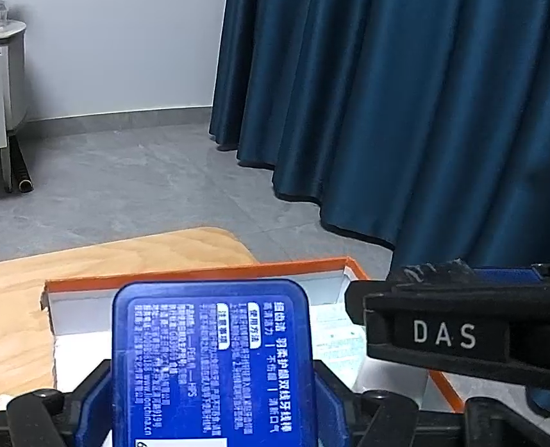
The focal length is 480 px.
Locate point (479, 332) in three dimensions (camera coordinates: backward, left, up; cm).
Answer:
(-9.5, -4.5, -2.2)

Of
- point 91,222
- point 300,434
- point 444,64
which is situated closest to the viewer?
point 300,434

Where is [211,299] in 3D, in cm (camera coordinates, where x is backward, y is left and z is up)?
(-13.3, 1.8, -2.1)

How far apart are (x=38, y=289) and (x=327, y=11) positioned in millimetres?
1080

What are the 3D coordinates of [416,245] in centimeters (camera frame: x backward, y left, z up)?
(-111.8, -34.0, -4.8)

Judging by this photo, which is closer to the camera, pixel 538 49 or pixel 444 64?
pixel 538 49

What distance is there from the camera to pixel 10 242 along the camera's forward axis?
0.982 m

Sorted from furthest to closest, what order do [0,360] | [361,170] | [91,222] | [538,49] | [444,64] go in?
[361,170] → [91,222] → [444,64] → [538,49] → [0,360]

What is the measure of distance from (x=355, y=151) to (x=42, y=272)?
0.981 meters

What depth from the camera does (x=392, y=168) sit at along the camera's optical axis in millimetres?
1194

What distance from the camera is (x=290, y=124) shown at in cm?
135.5

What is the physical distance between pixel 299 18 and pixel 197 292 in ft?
4.506

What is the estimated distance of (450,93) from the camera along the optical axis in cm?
97.4

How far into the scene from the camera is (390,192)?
121.9 centimetres

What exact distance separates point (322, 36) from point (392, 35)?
213mm

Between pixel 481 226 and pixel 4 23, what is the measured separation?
130.3cm

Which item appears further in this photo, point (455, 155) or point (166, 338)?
point (455, 155)

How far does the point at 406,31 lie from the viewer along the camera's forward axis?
1.046 meters

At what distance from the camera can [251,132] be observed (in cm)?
152.2

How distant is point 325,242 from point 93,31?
100.2 cm

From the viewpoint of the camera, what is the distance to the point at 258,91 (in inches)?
57.53

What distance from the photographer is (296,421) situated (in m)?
0.121

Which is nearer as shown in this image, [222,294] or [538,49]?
[222,294]
